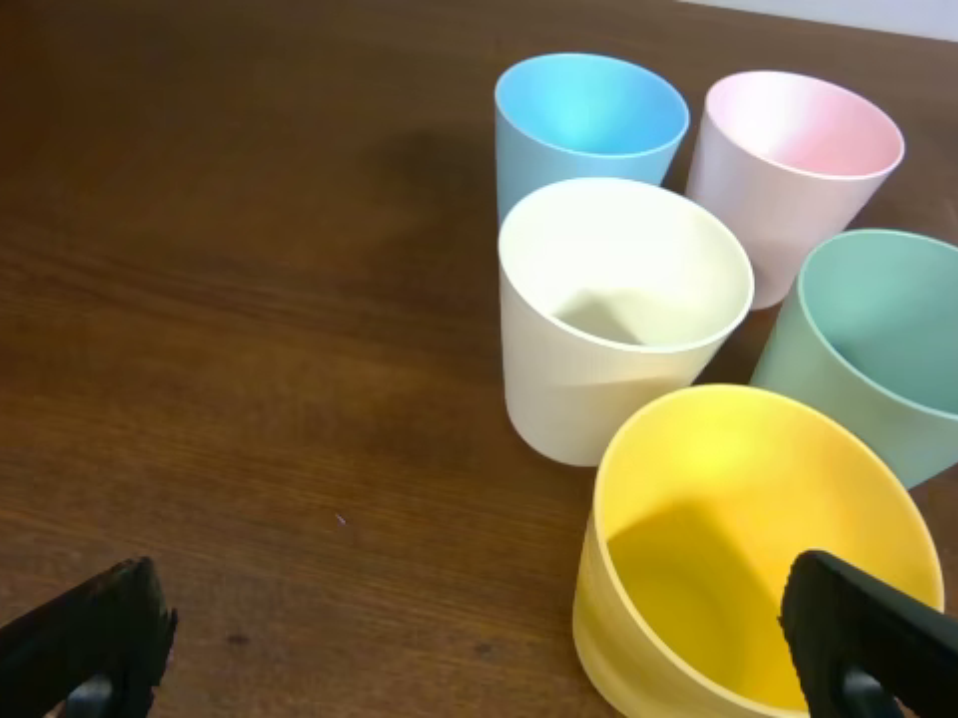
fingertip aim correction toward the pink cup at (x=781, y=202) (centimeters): right by 11.2, then up by 1.9
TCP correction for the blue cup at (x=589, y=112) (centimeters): right by 4.7, then up by 4.5
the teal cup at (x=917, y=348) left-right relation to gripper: right
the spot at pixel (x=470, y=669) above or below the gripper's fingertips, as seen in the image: below
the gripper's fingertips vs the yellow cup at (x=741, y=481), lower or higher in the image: lower
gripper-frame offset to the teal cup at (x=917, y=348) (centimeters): right by 15.6, then down by 2.5, then forward by 13.9
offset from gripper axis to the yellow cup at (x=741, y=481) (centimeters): right by 7.4, then down by 4.0
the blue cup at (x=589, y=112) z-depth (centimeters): 28.5
